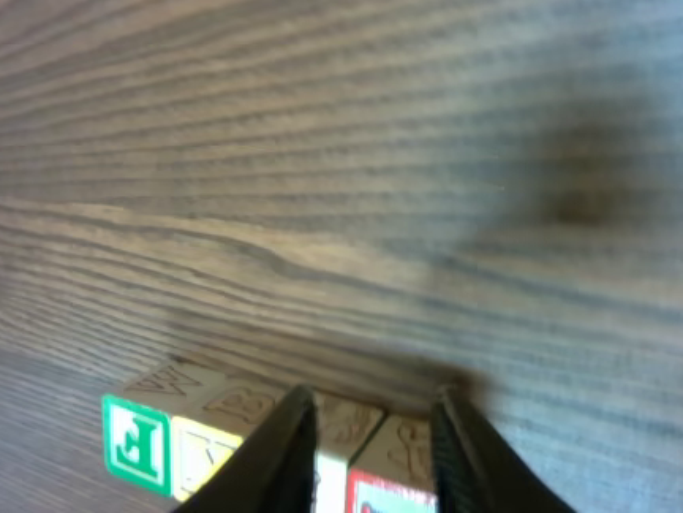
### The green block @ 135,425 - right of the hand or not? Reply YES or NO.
NO

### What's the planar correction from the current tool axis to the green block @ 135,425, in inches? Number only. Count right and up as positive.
(-3.0, -2.2)

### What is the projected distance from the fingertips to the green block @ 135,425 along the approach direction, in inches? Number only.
2.0

